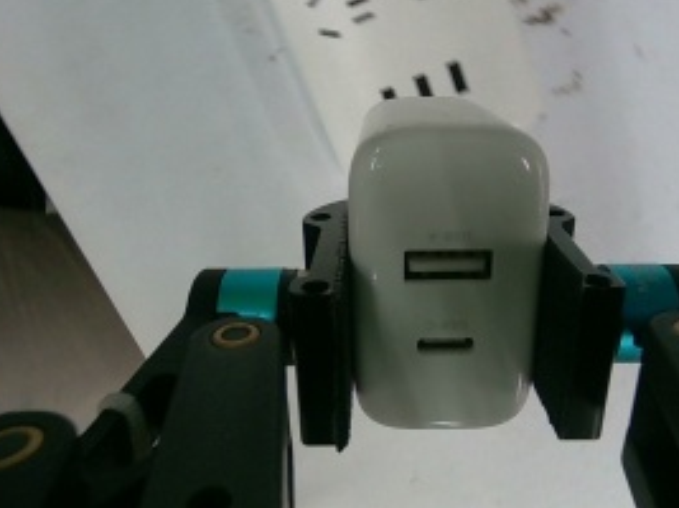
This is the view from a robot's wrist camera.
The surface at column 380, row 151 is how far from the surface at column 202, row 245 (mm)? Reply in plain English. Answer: Measured in 3D, the distance from the surface at column 202, row 245 to the surface at column 380, row 151 is 196 millimetres.
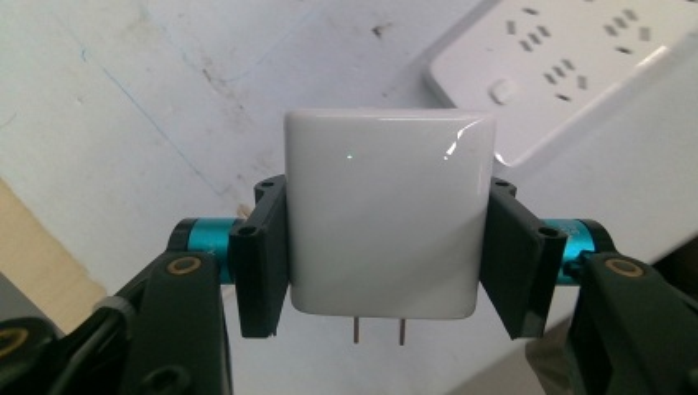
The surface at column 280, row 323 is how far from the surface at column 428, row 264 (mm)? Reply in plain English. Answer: Measured in 3D, the distance from the surface at column 428, row 264 to the surface at column 280, row 323 is 229 millimetres.
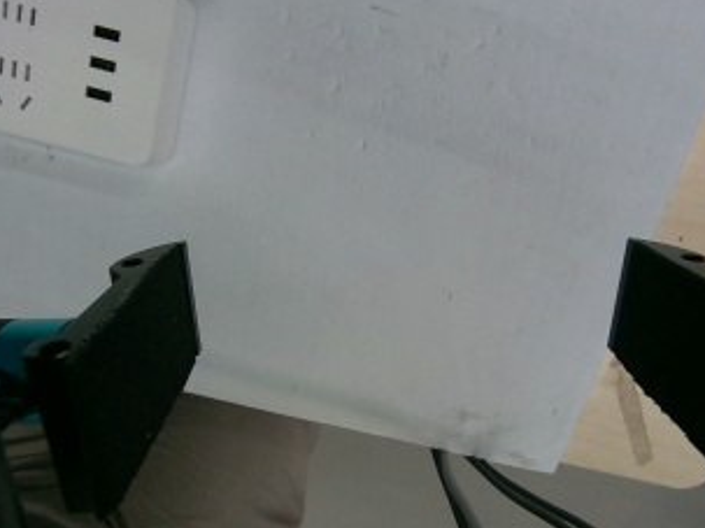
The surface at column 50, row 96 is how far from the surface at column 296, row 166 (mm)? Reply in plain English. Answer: Measured in 3D, the distance from the surface at column 296, row 166 to the surface at column 50, row 96 is 124 millimetres.
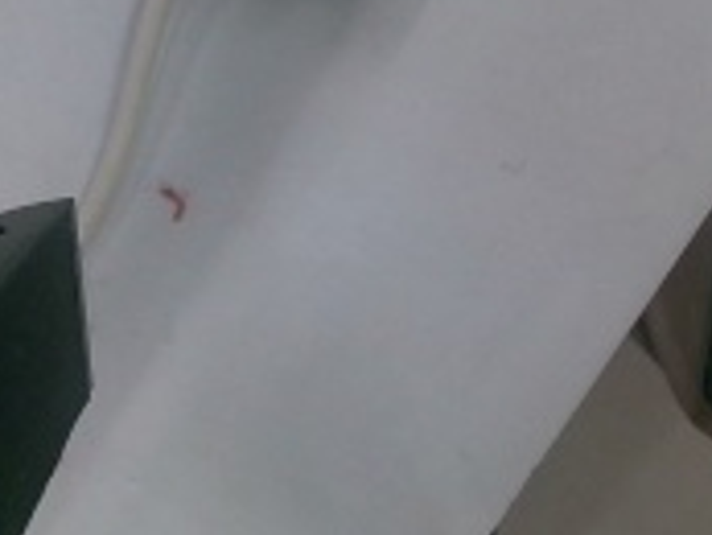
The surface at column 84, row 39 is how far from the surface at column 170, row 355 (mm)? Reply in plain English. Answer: Measured in 3D, the distance from the surface at column 170, row 355 to the surface at column 84, row 39 is 100 millimetres.
